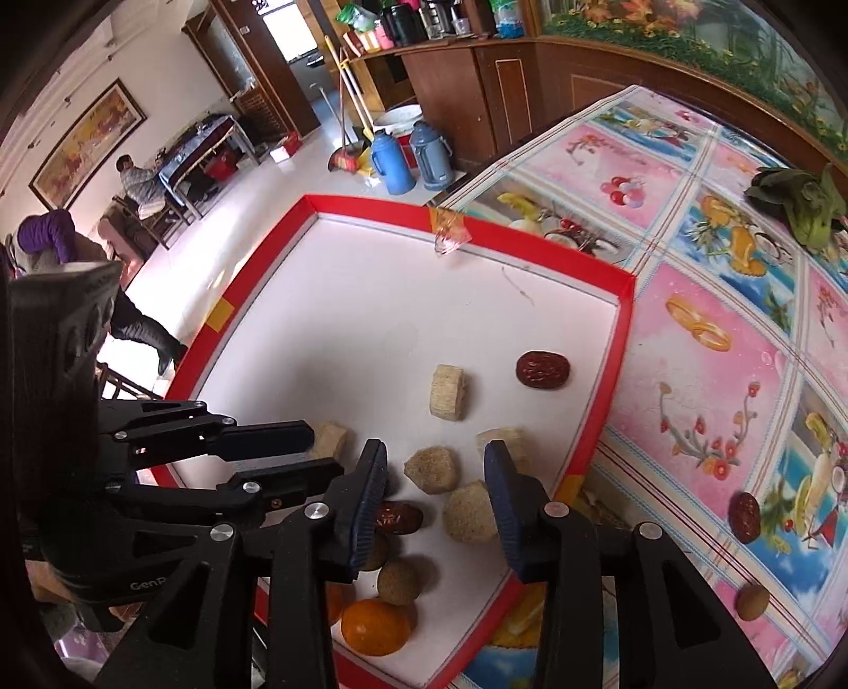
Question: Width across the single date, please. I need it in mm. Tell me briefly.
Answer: Around 19 mm across.

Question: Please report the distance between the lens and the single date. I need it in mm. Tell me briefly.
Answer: The camera is 155 mm from the single date.

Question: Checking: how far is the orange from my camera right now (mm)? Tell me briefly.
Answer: About 110 mm.

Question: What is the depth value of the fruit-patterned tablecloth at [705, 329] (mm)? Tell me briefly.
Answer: It's roughly 154 mm from the lens.

